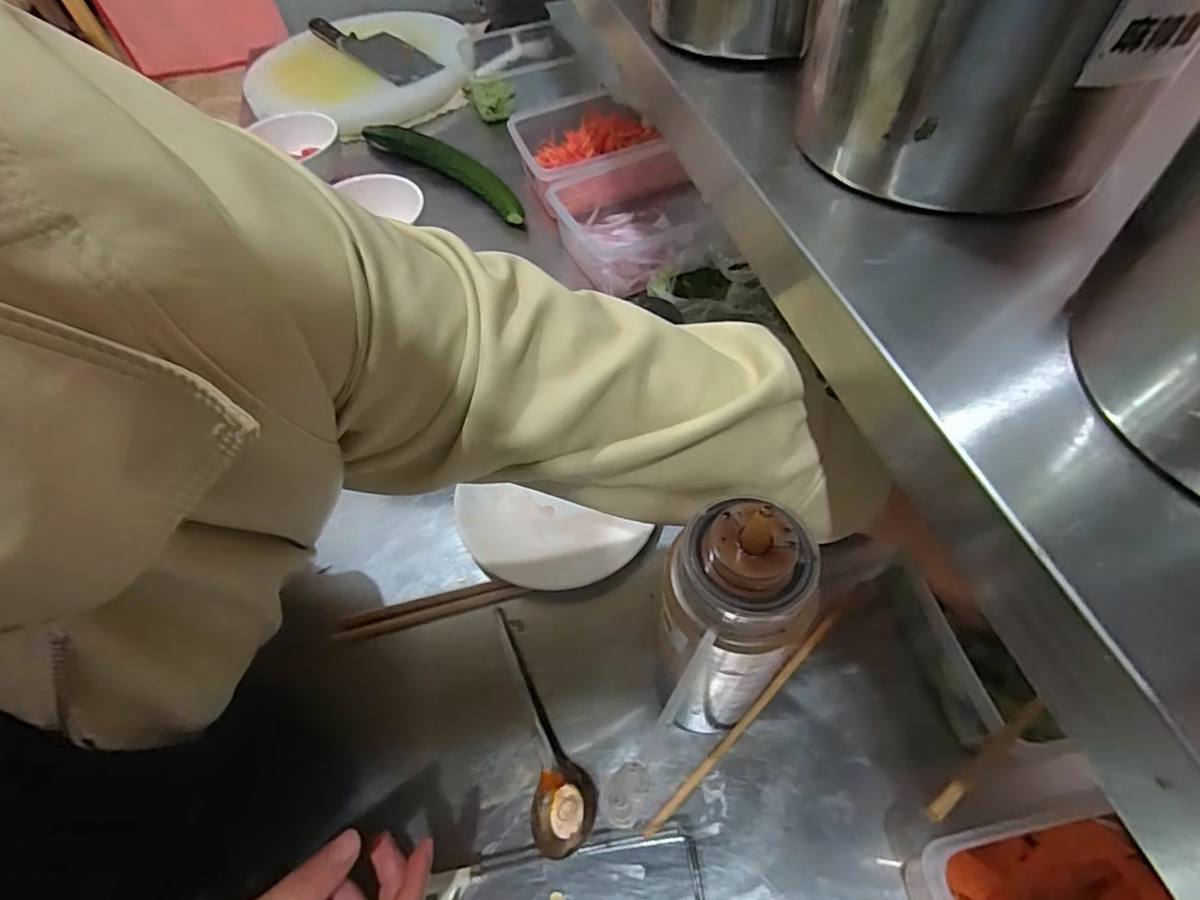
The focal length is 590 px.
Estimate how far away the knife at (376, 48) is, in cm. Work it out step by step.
Edges: (315, 18), (420, 80)
Physical size across the line of sight ≈ 20.5 cm
Apparent size = √((420 - 315)² + (80 - 18)²) = 122 px
Depth = focal length · physical size / apparent size = 590 · 20.5 / 122 = 99.1 cm
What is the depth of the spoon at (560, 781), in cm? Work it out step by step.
Edges: (504, 611), (542, 856)
Physical size across the line of sight ≈ 17.2 cm
Apparent size = √((542 - 504)² + (856 - 611)²) = 248 px
Depth = focal length · physical size / apparent size = 590 · 17.2 / 248 = 40.9 cm
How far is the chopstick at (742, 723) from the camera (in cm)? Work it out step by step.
Edges: (840, 610), (645, 836)
Physical size across the line of sight ≈ 20.4 cm
Apparent size = √((840 - 645)² + (836 - 610)²) = 298 px
Depth = focal length · physical size / apparent size = 590 · 20.4 / 298 = 40.4 cm
